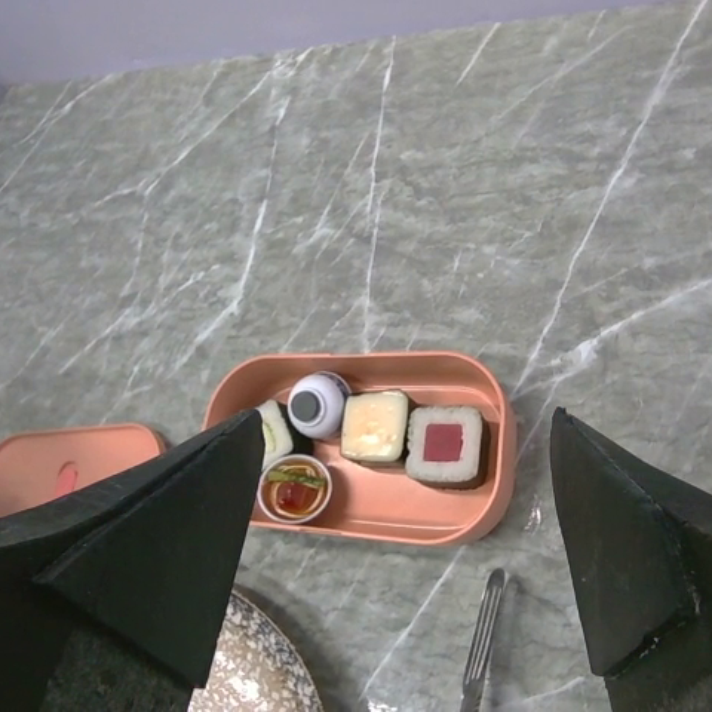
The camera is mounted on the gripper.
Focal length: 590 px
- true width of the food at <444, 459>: 0.04 m
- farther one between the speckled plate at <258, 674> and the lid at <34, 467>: the lid
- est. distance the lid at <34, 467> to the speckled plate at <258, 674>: 0.26 m
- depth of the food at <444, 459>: 0.31 m
